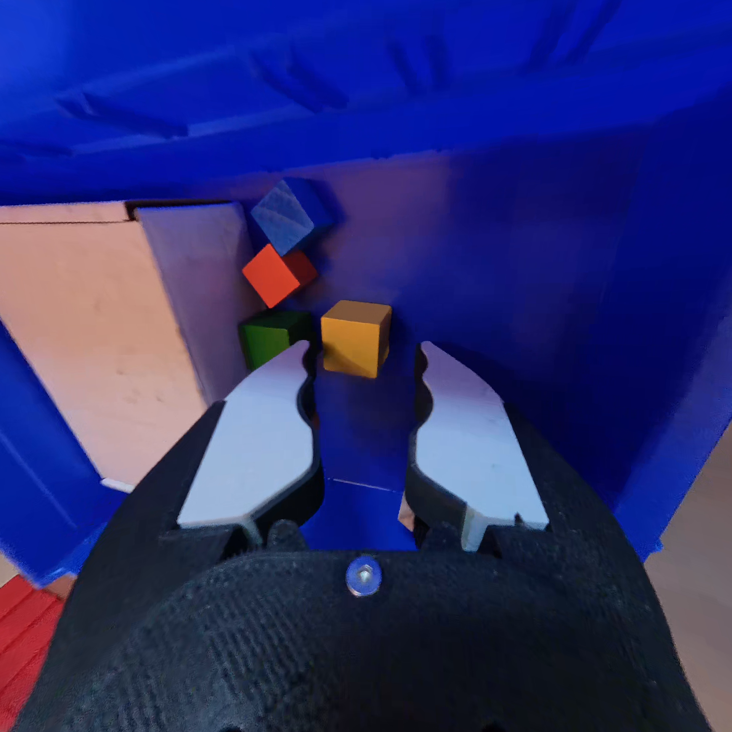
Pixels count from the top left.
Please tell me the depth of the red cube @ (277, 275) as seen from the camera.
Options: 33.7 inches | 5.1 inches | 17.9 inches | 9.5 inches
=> 5.1 inches
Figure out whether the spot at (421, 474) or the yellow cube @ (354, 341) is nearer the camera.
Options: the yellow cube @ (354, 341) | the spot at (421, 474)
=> the spot at (421, 474)
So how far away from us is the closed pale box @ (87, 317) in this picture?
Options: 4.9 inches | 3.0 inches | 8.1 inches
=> 4.9 inches
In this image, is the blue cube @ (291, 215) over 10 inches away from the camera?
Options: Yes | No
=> No
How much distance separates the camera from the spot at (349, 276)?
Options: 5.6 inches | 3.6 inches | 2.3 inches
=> 5.6 inches
